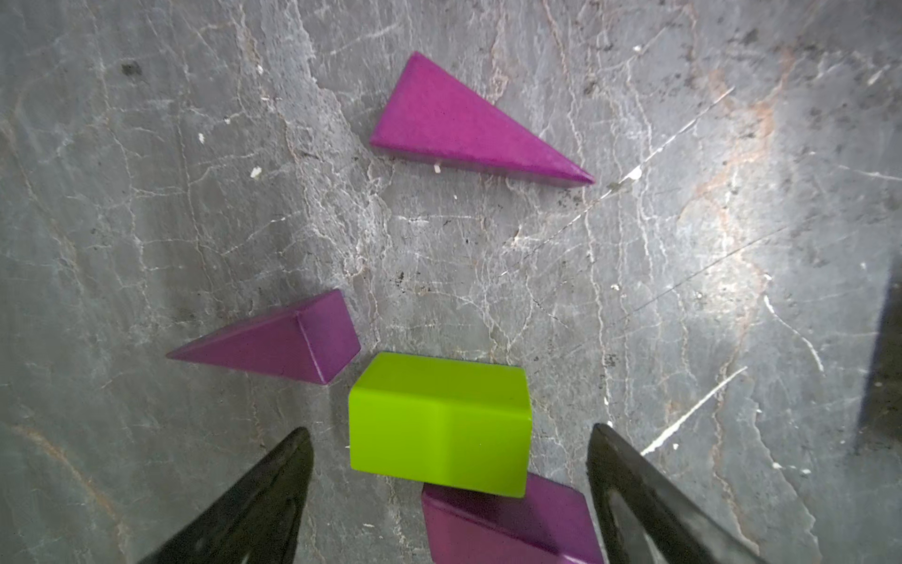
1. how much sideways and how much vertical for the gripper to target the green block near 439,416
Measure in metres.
0.003 m left, 0.003 m up.
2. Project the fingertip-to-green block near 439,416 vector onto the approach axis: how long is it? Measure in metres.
0.008 m.
